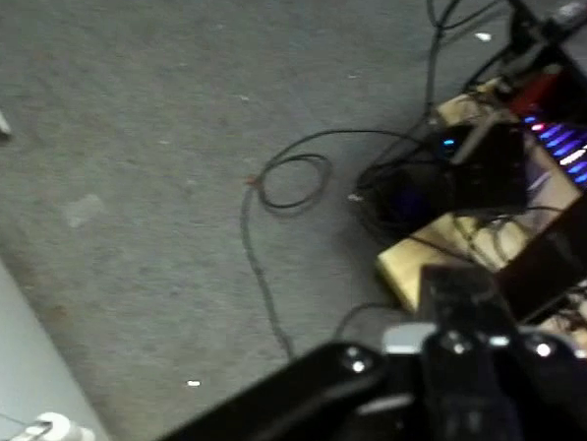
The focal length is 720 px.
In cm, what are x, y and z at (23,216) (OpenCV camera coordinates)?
(-47.6, -0.7, 128.4)

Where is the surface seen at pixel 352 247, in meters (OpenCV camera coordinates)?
(0.108, 0.050, 1.310)

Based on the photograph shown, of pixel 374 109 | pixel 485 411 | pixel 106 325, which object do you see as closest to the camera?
pixel 485 411

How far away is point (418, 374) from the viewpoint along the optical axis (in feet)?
0.398

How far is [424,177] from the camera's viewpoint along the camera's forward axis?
4.340 ft

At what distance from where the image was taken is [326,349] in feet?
0.398

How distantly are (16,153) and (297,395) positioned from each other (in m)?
1.332

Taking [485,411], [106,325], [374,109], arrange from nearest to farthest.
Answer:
[485,411] < [106,325] < [374,109]

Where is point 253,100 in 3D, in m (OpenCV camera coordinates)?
(-0.078, -0.233, 1.419)

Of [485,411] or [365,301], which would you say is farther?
[365,301]

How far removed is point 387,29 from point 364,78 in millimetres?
132

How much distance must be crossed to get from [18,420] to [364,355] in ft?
1.443

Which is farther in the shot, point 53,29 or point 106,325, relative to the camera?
point 53,29

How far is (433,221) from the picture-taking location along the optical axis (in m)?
1.276

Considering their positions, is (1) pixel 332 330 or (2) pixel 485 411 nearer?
(2) pixel 485 411

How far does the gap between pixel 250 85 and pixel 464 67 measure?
0.430 metres

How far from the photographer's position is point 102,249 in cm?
127.0

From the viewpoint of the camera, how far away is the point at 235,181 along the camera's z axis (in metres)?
1.344

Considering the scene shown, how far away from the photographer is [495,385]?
0.107 meters

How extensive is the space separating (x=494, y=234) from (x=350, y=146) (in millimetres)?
323

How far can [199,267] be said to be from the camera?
1.270 metres

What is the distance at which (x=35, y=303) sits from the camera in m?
1.224

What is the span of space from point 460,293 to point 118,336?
1.127m
